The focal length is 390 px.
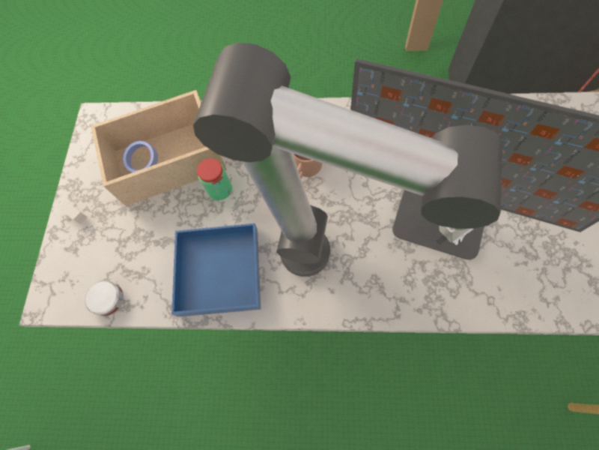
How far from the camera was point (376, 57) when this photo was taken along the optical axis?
87.15 inches

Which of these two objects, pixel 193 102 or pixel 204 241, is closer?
pixel 204 241

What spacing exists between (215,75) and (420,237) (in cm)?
71.2

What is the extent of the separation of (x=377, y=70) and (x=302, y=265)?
1.641 ft

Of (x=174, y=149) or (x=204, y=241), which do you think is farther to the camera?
(x=174, y=149)

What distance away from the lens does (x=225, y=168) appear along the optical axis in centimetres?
112.4

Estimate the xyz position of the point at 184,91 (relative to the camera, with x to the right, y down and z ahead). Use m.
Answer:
(-0.643, -0.747, 2.203)

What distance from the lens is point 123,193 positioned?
105.2 centimetres

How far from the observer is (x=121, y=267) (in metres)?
1.04

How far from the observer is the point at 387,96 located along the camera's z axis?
68.8cm

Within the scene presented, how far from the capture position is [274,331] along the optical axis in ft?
5.52

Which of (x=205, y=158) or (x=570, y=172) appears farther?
(x=205, y=158)

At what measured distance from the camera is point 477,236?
100.4cm

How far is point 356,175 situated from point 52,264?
0.86 meters

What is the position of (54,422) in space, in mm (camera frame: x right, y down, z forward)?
(-996, 801, 1599)

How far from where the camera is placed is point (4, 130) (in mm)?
2174

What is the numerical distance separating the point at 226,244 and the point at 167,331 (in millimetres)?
870
